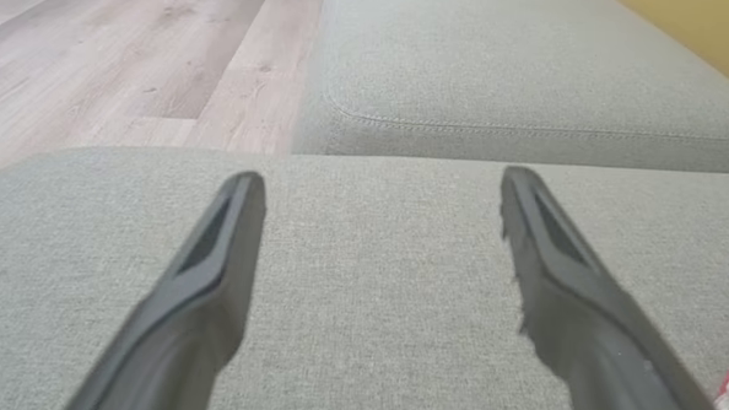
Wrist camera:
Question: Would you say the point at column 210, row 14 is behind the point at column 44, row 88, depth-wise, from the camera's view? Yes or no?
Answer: yes

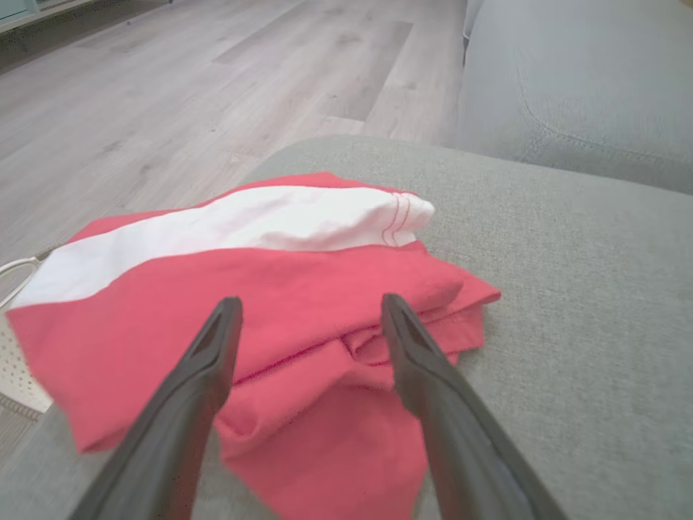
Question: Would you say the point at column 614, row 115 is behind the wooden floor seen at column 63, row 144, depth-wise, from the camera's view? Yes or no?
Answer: no

